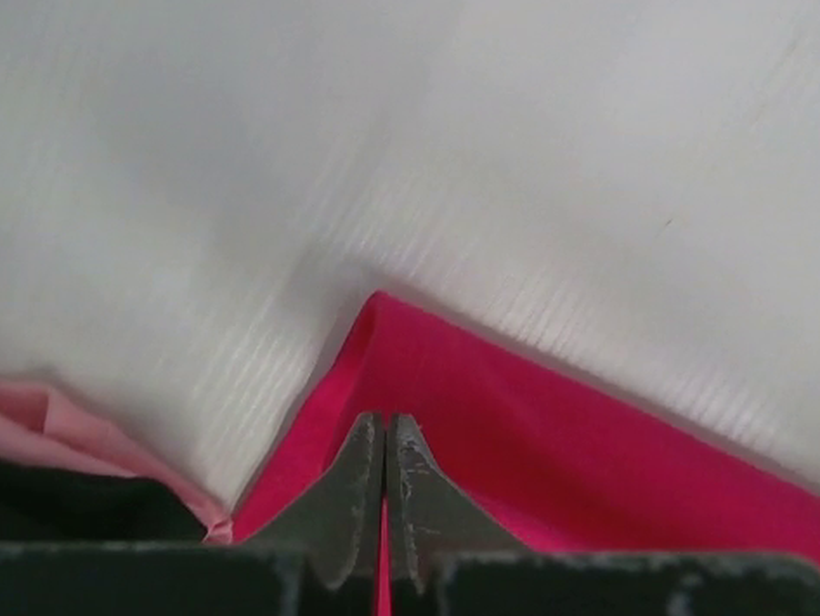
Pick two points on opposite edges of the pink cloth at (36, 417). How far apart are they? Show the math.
Actual span ≈ 2.2 cm
Opposite edges: (20, 463), (47, 388)
Span in the image = sqrt((47 - 20)^2 + (463 - 388)^2) = 80 px
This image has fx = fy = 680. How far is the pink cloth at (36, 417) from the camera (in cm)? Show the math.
Depth = focal length * actual span / span in the image = 680 * 2.2 / 80 = 18.7 cm
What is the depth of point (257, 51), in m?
0.167
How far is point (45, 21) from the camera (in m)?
0.158
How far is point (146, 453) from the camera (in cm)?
19.6
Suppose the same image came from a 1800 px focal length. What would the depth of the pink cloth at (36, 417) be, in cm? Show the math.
Depth = focal length * actual span / span in the image = 1800 * 2.2 / 80 = 49.5 cm
